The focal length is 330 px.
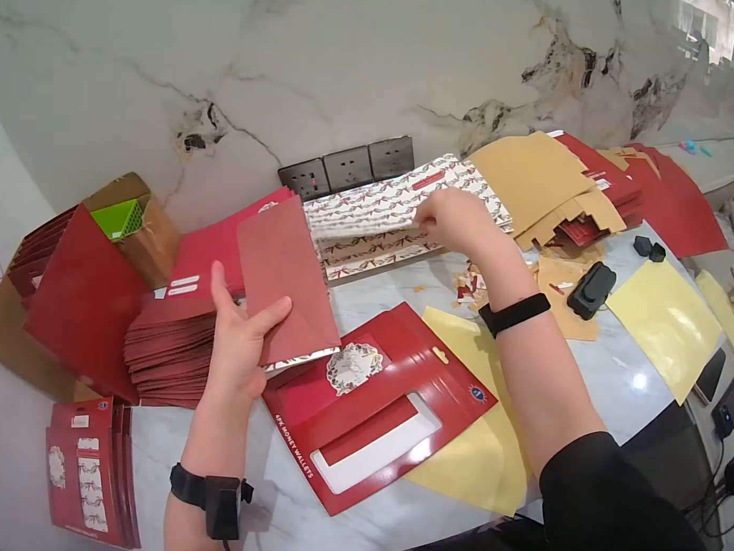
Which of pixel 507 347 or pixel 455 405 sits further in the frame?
pixel 455 405

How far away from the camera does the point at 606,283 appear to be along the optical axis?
0.403 meters

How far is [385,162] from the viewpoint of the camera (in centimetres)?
59.6

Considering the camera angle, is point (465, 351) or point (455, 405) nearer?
point (455, 405)

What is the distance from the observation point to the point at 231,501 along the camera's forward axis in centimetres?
21.6

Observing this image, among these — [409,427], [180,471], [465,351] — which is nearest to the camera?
[180,471]

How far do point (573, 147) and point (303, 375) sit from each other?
67.9 centimetres

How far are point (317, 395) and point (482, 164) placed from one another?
50.6 cm

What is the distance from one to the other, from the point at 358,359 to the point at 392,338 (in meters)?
0.052

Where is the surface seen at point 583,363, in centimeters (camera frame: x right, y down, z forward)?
(28.9, 12.1, 35.6)

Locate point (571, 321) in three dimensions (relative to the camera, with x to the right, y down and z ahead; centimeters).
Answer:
(29.1, 6.9, 39.5)

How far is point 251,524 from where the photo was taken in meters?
0.292

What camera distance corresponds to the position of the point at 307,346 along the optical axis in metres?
0.329

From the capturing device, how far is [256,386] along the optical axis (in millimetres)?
305

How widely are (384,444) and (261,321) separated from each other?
0.645 ft

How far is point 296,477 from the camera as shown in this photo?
1.073ft

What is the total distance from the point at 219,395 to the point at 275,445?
128mm

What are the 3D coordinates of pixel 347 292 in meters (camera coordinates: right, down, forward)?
(-0.029, 0.025, 0.486)

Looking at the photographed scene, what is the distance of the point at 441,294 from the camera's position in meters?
0.464

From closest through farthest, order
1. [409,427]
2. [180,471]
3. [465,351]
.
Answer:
[180,471] → [409,427] → [465,351]

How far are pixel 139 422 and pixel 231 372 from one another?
10.30 inches

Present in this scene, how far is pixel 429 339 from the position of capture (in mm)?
417
